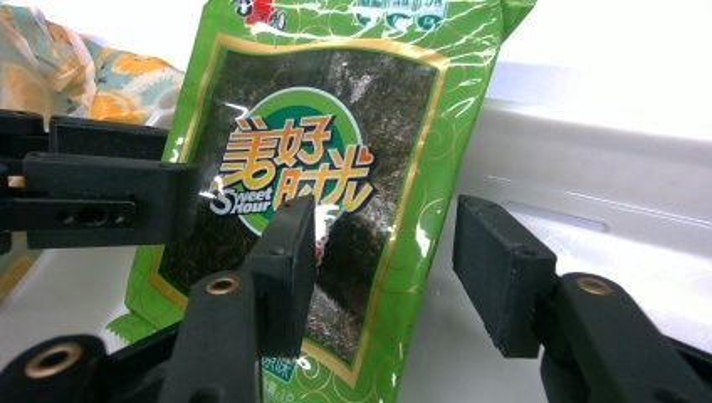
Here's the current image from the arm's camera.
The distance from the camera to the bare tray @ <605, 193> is 123 millimeters.
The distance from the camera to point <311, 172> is 116 millimeters.
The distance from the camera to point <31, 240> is 88 millimeters.
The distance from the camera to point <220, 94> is 130 millimeters.
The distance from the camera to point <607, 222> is 125 millimeters.
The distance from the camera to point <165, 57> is 243 millimeters.
